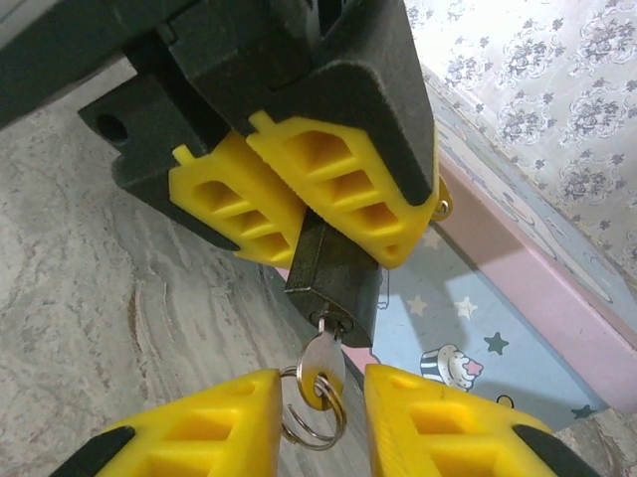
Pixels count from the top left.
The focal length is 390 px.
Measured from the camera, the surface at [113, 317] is 130 mm away.
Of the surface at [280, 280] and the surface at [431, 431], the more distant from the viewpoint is the surface at [280, 280].
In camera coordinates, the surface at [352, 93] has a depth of 58 mm.
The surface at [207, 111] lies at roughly 70 mm from the camera.
